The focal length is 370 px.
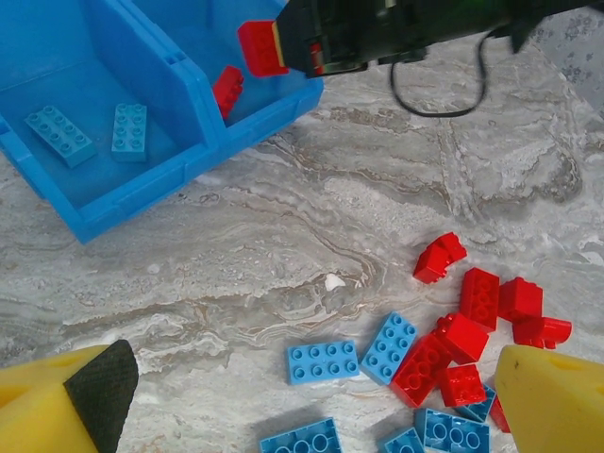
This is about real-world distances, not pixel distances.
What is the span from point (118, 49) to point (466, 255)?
0.433 metres

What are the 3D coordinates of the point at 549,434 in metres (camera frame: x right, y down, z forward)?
(0.048, 0.041, 0.073)

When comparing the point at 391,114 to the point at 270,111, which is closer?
the point at 270,111

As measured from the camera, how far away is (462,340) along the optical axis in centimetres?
35.8

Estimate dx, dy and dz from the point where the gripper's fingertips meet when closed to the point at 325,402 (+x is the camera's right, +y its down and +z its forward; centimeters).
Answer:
(1.6, 12.5, 24.3)

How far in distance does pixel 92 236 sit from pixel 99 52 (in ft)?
0.795

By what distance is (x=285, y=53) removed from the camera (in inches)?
11.83

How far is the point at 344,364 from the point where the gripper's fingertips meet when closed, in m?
0.262

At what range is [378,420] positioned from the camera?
339mm

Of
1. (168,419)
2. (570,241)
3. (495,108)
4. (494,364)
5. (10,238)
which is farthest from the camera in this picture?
(495,108)

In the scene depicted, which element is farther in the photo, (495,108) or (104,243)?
(495,108)

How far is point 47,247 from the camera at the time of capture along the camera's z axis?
0.344 metres

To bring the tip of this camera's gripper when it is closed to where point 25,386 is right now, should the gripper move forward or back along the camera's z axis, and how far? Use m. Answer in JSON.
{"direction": "back", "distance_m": 0.022}

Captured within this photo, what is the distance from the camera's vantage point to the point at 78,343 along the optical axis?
1.031 ft

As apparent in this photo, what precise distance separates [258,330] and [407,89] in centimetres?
41.7

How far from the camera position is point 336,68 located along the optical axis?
265 millimetres

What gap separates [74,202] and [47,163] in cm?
5.2

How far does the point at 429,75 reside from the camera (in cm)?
58.1

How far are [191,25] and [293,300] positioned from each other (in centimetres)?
40.2

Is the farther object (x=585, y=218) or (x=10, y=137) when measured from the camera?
(x=585, y=218)

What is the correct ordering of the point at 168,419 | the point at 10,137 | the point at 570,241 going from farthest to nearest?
the point at 570,241 > the point at 168,419 > the point at 10,137

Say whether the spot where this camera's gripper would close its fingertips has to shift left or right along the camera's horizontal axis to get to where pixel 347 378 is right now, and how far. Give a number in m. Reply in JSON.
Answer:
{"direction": "right", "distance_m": 0.038}

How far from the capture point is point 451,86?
0.580 metres

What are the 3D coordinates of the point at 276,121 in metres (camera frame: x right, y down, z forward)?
(-0.034, -0.119, 0.418)

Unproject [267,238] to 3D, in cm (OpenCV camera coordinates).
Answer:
(-4.2, 1.2, 39.6)

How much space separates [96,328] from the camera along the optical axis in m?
0.322

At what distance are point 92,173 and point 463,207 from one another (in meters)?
0.436
